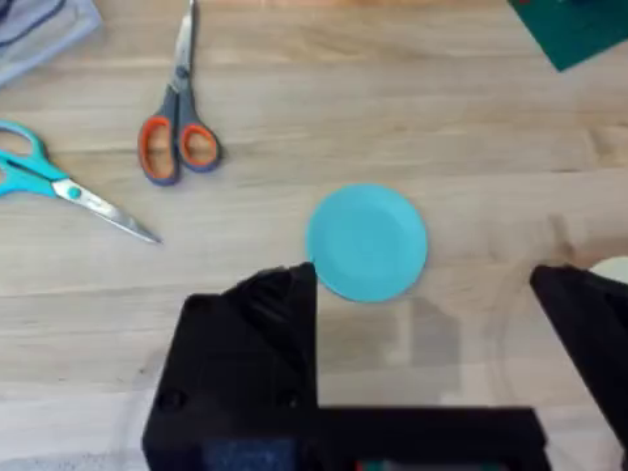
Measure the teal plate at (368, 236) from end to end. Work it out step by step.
Real size ≈ 11.4 cm
Opposite edges: (306, 243), (427, 243)
Size in pixels = 427 − 306 = 121 px
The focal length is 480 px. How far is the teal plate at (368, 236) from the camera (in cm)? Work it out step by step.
Depth = focal length × real size ÷ size in pixels = 480 × 11.4 ÷ 121 = 45.2 cm
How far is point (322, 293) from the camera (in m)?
0.443
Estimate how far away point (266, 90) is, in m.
0.490
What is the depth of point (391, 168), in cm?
47.7
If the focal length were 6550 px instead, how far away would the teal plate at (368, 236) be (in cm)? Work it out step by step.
Depth = focal length × real size ÷ size in pixels = 6550 × 11.4 ÷ 121 = 617.1 cm
